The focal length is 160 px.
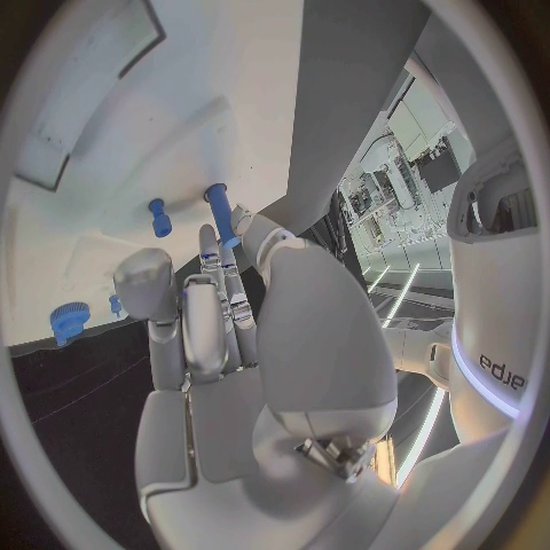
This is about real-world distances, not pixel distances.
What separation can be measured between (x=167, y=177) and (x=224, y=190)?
48 mm

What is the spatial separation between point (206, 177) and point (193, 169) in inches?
0.62

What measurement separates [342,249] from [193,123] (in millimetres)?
649

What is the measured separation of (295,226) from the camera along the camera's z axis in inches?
17.53

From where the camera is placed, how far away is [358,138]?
0.169 m

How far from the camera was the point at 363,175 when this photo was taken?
2.678m

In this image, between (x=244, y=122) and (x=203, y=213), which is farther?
(x=203, y=213)

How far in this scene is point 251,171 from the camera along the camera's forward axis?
13.2 cm

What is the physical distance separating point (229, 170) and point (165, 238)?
8.5cm

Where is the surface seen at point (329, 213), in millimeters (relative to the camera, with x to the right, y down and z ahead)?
(267, -217, 635)

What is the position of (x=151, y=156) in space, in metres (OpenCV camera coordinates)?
(-0.066, -0.053, 0.061)

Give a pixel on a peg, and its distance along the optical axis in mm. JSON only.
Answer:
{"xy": [220, 213], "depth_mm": 114}

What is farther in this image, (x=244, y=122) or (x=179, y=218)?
(x=179, y=218)

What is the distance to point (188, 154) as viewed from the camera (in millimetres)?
77

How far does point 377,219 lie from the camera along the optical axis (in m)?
2.767

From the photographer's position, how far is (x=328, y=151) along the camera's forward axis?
0.170 metres

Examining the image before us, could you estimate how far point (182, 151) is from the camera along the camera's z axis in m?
0.073

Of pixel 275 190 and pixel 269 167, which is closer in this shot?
pixel 269 167
